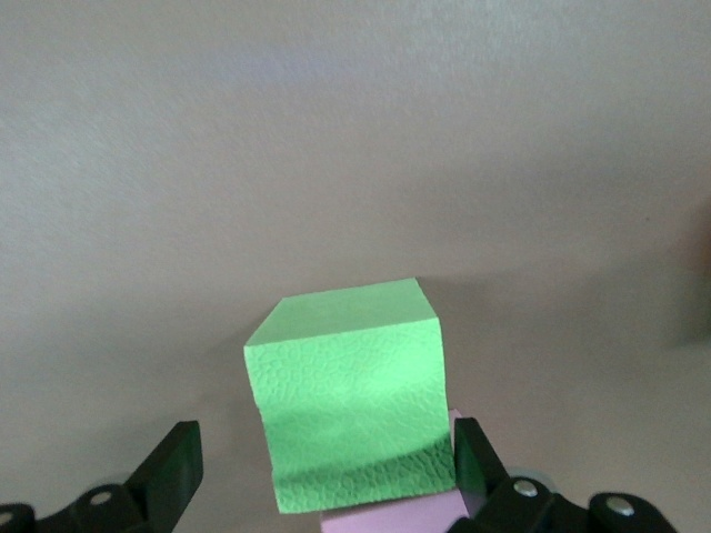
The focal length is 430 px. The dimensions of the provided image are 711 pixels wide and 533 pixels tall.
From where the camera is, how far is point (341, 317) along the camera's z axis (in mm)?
145

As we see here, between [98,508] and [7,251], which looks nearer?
[98,508]

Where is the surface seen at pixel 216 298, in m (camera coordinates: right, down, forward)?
(-0.062, 0.013, 0.187)

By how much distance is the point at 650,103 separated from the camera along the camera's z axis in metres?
0.178

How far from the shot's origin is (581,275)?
0.632ft

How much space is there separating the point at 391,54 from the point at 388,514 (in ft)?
0.550

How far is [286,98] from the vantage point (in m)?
0.171

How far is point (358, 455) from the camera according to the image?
0.134 meters

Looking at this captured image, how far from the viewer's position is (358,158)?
0.178 meters

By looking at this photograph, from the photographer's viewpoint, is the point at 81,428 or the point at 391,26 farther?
the point at 81,428

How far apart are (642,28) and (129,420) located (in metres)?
0.278

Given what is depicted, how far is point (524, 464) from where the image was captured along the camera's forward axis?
0.697 ft

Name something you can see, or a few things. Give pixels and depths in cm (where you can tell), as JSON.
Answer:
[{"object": "pink block", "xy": [400, 518]}, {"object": "green block", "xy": [352, 395], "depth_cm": 13.0}]

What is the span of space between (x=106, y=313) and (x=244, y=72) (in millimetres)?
118

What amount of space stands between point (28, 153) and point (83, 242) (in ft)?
0.131

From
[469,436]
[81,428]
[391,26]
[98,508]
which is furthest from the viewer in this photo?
[81,428]

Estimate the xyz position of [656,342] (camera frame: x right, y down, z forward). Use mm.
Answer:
(141, 35, 201)

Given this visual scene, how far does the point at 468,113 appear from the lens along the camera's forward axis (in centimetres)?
17.5
